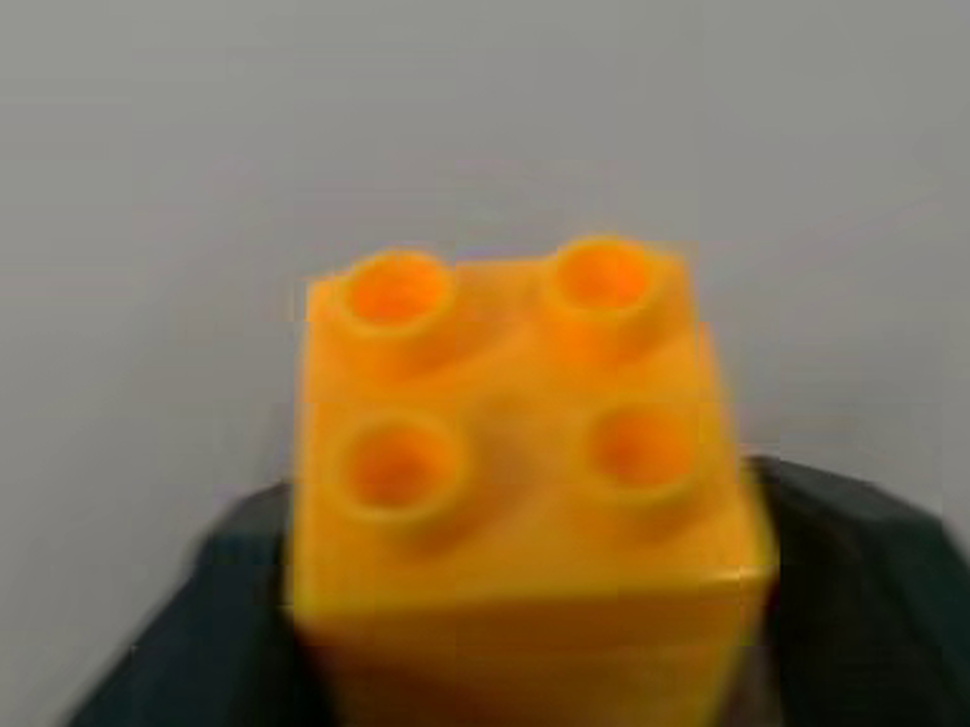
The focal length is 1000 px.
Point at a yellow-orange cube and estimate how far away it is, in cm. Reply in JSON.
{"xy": [533, 558], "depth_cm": 7.1}
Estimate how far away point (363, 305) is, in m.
0.082
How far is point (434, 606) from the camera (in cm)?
6.9
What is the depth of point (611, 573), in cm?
7.0
